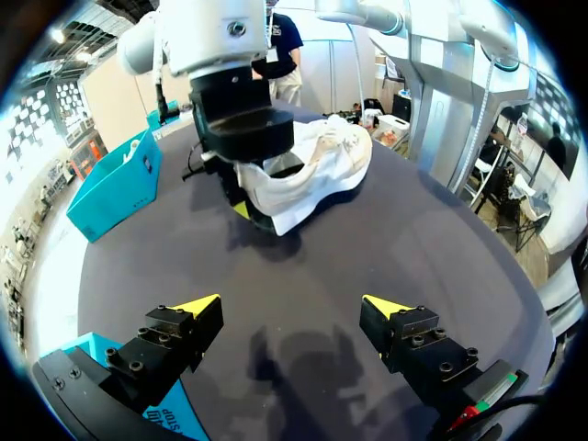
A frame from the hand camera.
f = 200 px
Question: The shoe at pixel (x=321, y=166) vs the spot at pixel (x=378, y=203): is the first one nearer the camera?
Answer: Yes.

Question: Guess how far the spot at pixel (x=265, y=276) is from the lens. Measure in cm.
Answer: Roughly 27.5 cm.

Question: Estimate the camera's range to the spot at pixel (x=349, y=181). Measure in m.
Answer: Roughly 0.317 m.

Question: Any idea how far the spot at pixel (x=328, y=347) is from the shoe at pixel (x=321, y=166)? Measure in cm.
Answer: Roughly 23.7 cm.

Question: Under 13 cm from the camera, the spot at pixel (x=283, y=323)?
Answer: No.

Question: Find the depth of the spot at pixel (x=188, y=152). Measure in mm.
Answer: Roughly 595 mm.

